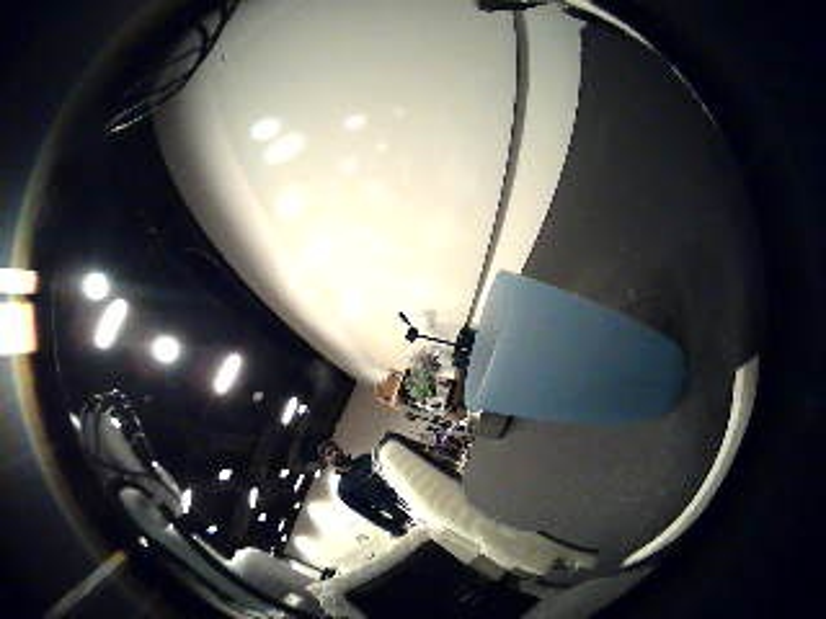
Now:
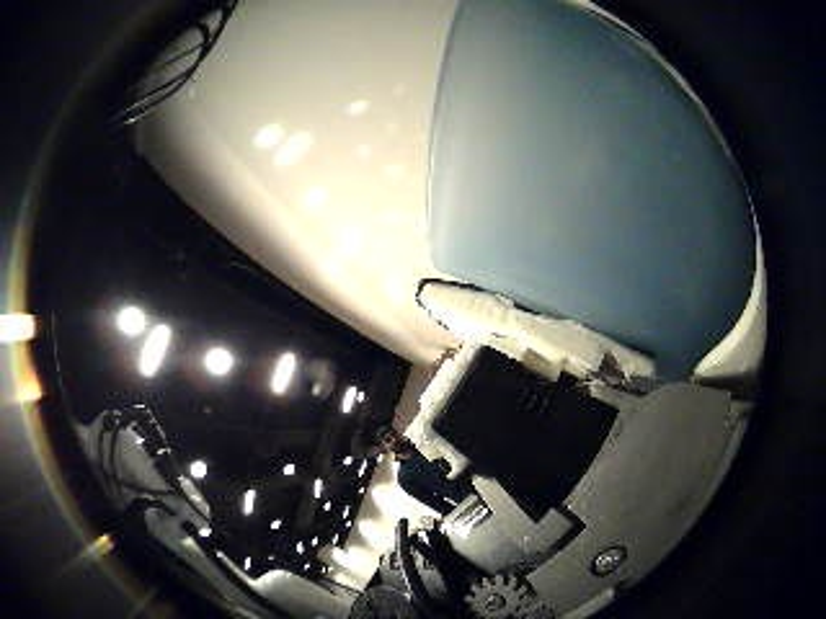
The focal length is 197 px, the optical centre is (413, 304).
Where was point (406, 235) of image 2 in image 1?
[373, 267]
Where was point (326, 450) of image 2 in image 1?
[263, 459]
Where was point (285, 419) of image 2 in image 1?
[225, 420]
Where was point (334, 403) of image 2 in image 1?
[274, 412]
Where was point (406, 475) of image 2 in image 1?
[346, 487]
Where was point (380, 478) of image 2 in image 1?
[316, 495]
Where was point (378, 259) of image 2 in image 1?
[343, 281]
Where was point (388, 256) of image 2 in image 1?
[353, 280]
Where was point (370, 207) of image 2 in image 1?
[346, 237]
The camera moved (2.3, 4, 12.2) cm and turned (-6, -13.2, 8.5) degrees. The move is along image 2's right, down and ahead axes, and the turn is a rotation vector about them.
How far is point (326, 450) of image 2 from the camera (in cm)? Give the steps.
In image 1: (263, 459)
Lens distortion: too large to triangulate
Depth by eye ≈ 334.3 cm
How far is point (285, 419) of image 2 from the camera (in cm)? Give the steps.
In image 1: (225, 420)
Lens distortion: too large to triangulate
Depth by eye ≈ 287.2 cm
